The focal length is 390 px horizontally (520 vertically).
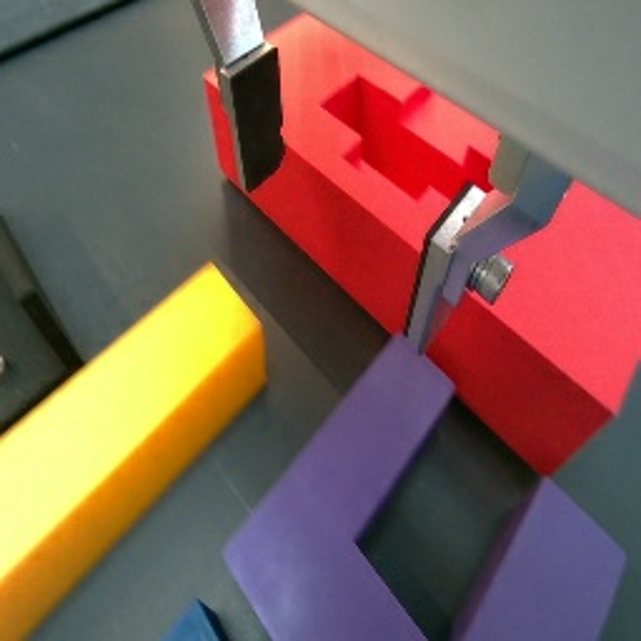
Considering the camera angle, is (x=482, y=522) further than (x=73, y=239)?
No

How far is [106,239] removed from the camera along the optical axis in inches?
9.46

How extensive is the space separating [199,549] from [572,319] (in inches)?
6.43

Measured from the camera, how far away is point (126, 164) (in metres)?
0.273

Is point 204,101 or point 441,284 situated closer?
point 441,284

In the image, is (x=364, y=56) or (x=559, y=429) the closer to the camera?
(x=559, y=429)

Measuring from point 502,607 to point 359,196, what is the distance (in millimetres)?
130

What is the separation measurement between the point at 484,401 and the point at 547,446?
27mm

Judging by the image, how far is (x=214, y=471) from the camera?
0.176 metres

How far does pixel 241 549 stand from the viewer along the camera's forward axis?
5.27 inches

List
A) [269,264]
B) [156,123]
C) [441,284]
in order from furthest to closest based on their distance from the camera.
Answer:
[156,123], [269,264], [441,284]

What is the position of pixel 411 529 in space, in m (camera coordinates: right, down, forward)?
(0.042, 0.067, 0.165)

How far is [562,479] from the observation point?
17.5 centimetres

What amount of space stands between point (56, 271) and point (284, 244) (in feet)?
0.444

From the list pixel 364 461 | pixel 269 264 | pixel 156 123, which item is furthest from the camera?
pixel 156 123

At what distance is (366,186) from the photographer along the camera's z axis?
18.1 cm

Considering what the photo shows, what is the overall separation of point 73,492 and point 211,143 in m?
0.204

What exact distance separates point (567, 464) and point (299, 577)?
0.430 feet

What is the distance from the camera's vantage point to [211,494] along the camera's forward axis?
172 mm

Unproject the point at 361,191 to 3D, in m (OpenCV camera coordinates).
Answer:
(0.022, -0.044, 0.179)

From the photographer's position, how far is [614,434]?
0.606 ft

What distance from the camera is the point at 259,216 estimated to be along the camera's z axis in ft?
0.817

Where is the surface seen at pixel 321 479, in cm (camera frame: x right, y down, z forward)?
(0.3, 4.4, 14.5)
